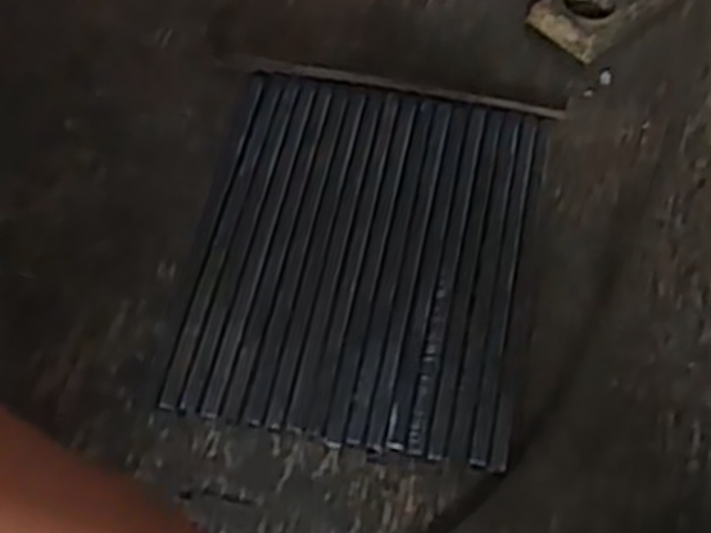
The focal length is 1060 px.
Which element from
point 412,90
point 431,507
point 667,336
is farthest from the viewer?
point 412,90

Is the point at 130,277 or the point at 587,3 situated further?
the point at 587,3

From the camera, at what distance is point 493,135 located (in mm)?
726

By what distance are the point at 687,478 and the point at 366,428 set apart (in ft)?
0.611

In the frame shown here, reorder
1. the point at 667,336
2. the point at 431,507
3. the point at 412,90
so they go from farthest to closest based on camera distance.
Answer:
the point at 412,90 > the point at 667,336 > the point at 431,507

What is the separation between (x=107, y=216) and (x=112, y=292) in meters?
0.063

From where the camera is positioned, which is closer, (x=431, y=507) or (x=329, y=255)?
(x=431, y=507)

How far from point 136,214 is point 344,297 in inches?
6.18

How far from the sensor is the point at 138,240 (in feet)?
2.260

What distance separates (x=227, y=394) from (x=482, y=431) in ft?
0.490

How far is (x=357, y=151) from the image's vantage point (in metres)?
0.709

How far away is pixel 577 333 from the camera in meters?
0.642

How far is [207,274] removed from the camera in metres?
0.666

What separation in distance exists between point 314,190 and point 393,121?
0.081 meters

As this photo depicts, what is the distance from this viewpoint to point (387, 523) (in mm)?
583

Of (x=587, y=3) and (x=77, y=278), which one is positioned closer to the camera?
(x=77, y=278)

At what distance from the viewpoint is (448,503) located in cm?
58.5

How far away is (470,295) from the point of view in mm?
652

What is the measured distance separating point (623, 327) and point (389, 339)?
5.71 inches

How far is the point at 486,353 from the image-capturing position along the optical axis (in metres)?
0.632

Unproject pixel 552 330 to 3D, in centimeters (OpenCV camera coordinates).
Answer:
(12.1, 3.9, 64.4)

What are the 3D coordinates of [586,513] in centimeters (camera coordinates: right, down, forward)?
(12.9, 13.8, 58.4)

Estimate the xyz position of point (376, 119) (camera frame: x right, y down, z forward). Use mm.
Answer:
(15, -100, 722)
